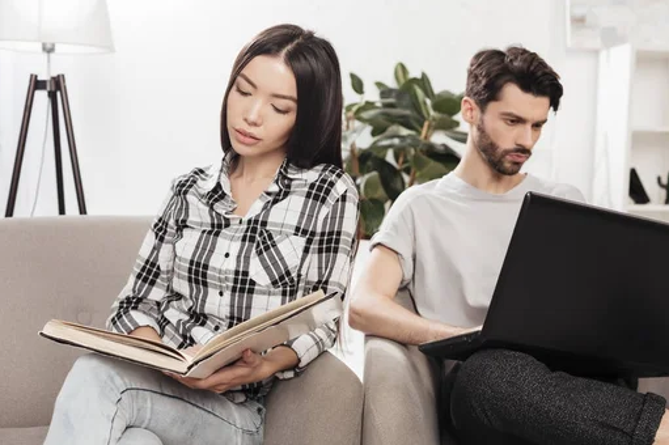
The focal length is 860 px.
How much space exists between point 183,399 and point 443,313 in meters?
0.62

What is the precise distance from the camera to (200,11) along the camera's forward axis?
324cm

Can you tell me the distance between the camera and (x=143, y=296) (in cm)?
155

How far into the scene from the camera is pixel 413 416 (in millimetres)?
1324

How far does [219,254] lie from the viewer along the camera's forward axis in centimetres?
151

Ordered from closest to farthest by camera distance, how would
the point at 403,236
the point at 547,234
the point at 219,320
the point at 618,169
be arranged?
1. the point at 547,234
2. the point at 219,320
3. the point at 403,236
4. the point at 618,169

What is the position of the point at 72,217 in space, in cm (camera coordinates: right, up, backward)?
(-53, 1, -174)

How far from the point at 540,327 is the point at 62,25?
1.80 meters

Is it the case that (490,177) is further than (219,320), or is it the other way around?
(490,177)

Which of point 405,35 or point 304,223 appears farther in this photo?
point 405,35

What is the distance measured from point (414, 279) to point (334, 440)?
56 cm

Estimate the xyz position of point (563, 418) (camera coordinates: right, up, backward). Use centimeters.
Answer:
(34, -29, -128)

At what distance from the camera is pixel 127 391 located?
1.26 m

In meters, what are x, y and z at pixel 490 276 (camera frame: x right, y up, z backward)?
(0.32, -0.11, -1.76)

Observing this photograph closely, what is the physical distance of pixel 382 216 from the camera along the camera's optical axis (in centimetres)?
290

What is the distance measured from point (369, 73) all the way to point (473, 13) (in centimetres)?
45

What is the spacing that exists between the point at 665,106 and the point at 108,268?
93.2 inches

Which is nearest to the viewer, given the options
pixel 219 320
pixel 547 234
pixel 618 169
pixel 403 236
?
pixel 547 234

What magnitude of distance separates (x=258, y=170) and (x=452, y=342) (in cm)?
49

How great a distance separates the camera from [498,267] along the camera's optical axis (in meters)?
1.77

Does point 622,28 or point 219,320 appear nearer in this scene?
point 219,320

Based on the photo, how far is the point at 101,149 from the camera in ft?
10.8

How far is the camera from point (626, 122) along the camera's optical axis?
3015 mm
